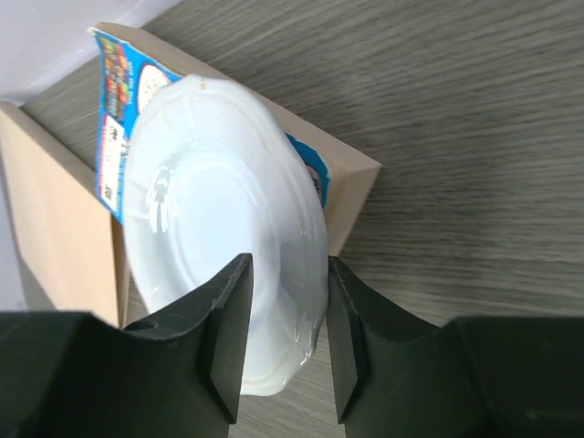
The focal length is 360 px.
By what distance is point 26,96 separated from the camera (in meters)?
0.40

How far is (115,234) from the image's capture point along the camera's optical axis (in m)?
0.29

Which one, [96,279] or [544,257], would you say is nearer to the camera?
[544,257]

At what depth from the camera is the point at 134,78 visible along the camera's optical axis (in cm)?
21.0

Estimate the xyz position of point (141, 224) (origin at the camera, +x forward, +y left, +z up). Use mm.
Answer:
(200, 85, -4)

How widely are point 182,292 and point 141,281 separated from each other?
0.093 feet

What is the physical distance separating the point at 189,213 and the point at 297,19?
107 mm

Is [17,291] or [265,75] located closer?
[265,75]

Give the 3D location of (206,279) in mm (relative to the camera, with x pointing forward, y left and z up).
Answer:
(188, 46, -32)

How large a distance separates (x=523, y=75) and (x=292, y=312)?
0.11 m

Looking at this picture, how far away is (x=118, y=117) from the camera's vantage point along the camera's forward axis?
9.16 inches

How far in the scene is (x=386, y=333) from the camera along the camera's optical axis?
0.220ft

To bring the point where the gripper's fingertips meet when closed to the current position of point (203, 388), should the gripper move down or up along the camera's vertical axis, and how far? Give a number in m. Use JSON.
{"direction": "down", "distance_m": 0.017}

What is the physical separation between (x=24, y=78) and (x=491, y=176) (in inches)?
17.26

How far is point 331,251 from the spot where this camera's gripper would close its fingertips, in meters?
0.02

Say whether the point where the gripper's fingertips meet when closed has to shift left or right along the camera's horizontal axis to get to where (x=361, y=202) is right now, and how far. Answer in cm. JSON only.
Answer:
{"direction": "right", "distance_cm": 3.2}

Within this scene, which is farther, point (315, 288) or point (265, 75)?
point (265, 75)

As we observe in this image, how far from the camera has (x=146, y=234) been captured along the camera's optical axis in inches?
7.89

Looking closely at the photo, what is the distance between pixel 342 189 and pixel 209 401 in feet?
0.28

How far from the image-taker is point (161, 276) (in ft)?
0.66

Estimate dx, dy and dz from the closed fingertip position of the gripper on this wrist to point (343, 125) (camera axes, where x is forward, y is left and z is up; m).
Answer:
(0.008, -0.025, 0.059)

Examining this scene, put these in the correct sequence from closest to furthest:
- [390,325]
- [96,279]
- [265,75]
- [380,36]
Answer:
[390,325]
[380,36]
[265,75]
[96,279]

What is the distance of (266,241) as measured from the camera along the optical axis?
0.466ft

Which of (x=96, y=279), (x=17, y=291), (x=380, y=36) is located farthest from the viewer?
(x=17, y=291)

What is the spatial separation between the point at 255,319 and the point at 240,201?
5.1 centimetres

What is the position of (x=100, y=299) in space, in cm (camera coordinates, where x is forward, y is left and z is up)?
(34.6, 18.8, -7.9)

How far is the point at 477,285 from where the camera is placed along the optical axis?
13.3 centimetres
